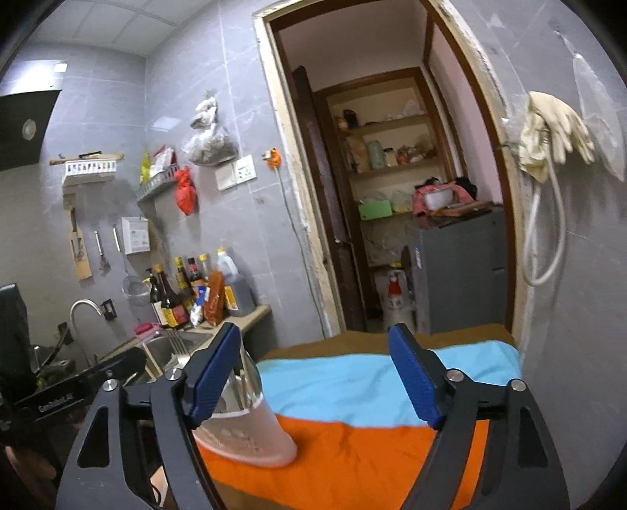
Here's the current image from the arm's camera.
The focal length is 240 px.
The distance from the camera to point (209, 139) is 70 centimeters.
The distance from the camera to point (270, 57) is 64 centimeters.
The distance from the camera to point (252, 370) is 22 centimeters.
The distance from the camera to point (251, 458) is 23 centimeters.
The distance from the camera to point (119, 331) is 73 centimeters.
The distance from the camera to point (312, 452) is 25 centimeters.
